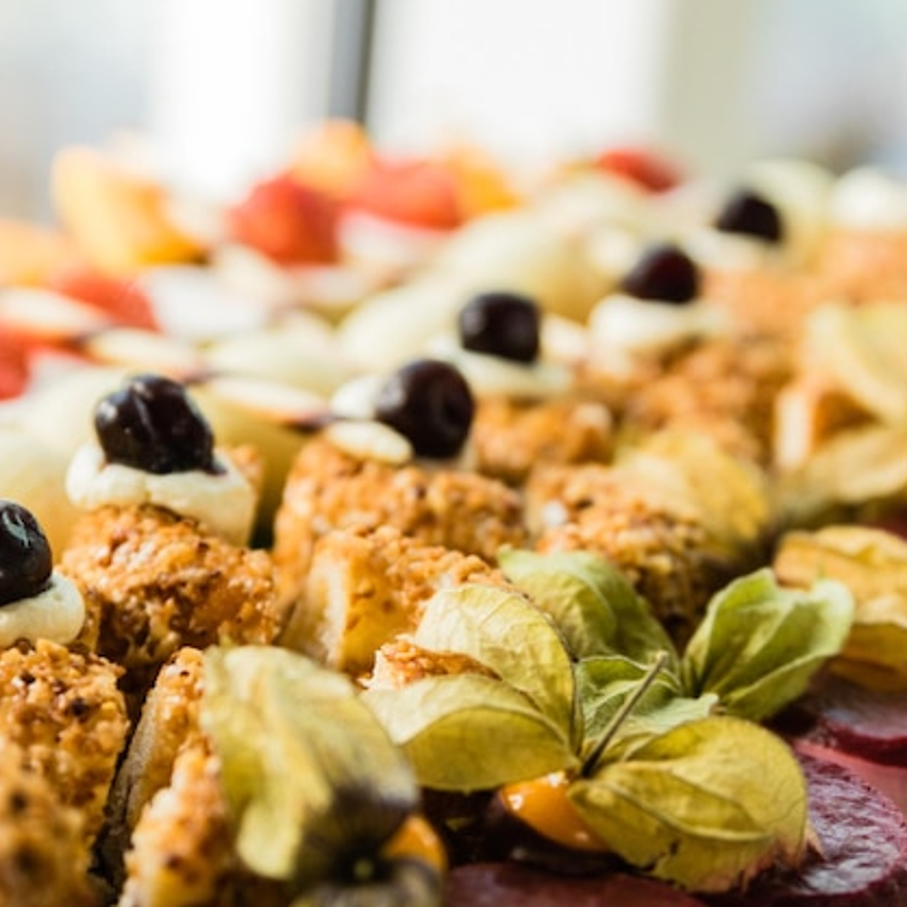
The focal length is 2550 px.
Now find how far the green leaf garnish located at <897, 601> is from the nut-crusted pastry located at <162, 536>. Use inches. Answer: 4.5
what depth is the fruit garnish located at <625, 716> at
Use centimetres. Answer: 31.4
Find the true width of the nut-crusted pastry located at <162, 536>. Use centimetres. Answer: 2.6
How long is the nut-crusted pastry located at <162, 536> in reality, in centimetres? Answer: 4.7
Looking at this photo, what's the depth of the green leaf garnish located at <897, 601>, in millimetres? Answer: 385
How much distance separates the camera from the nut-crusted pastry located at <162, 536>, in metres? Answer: 0.352
